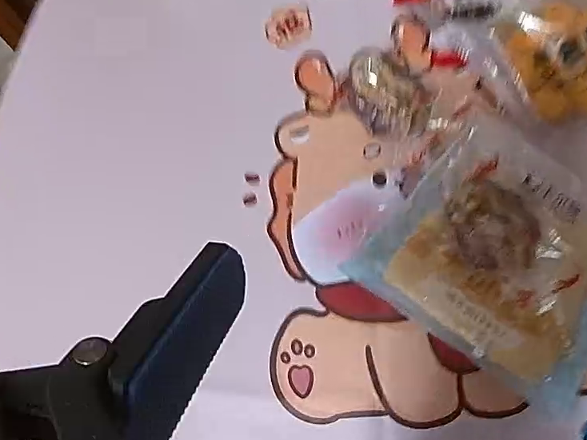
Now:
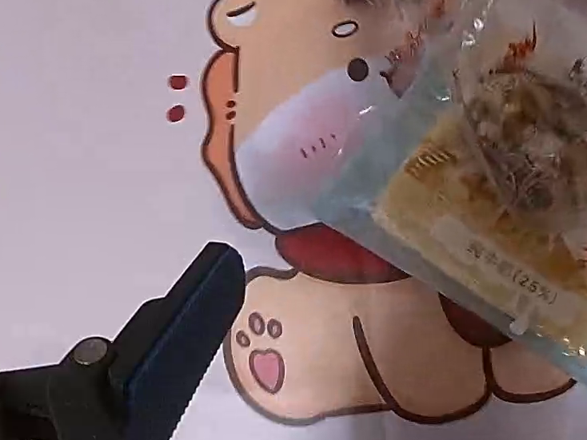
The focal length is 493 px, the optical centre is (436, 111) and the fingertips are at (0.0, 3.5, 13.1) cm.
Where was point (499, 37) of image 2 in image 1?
[472, 160]
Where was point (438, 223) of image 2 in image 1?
[426, 281]
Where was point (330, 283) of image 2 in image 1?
[351, 321]
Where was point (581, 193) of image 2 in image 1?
[518, 260]
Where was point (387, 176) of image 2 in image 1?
[394, 250]
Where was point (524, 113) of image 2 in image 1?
[480, 207]
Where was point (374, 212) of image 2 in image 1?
[385, 273]
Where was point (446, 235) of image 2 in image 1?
[431, 289]
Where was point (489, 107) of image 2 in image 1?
[458, 204]
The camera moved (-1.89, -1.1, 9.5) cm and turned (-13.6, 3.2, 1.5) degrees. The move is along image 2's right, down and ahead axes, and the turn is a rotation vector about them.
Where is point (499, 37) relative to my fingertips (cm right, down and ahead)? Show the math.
In image 1: (472, 160)
Lens distortion: small
With the camera's turn undone = (472, 160) rotated by (13.6, -3.2, -1.5) degrees = (444, 42)
Disparity in x = 444 - 499 = -55 px
Pixels from centre = 444 - 436 = 8 px
Depth = (focal length * move right - pixels from centre * move ahead) / disparity = (493 * (-1.89) - 8 * 9.5) / (-55) = (-931.77 - 76) / (-55) = -1007.77 / (-55) = 18.3 cm
Right of the camera = (x - centre x) * depth / focal length = (499 - 436) * 18.3 / 493 = 2.3 cm
Down from the camera = (y - centre y) * depth / focal length = (37 - 111) * 18.3 / 493 = -2.7 cm
From the fingertips = (right, down, depth) - fingertips = (2.3, -2.7, 18.3) - (0.0, 3.5, 13.1) = (2.3, -6.2, 5.2) cm
Between the fingers? no
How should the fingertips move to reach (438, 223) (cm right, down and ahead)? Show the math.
In image 1: (426, 281)
Lens distortion: too large to triangulate
Depth ~ 17.0 cm
Right of the camera = (x - centre x) * depth / focal length = (438 - 436) * 17.0 / 493 = 0.1 cm
Down from the camera = (y - centre y) * depth / focal length = (223 - 111) * 17.0 / 493 = 3.9 cm
From the fingertips = (right, down, depth) - fingertips = (0.1, 3.9, 17.0) - (0.0, 3.5, 13.1) = (0.1, 0.4, 3.9) cm
Between the fingers? no
